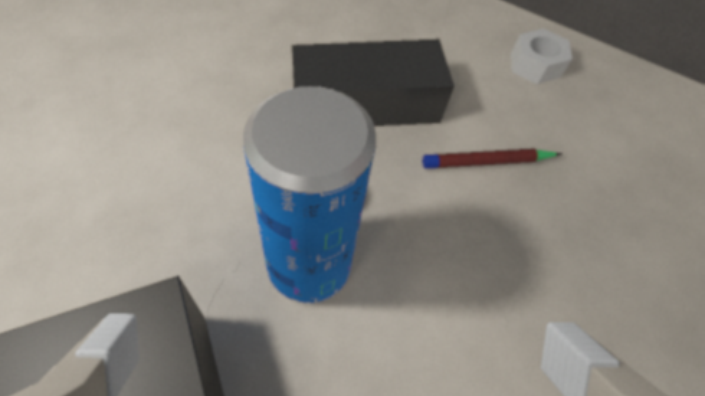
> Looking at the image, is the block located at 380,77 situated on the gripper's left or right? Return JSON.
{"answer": "right"}
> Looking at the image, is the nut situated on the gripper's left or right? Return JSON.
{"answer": "right"}
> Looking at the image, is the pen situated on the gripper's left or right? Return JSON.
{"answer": "right"}
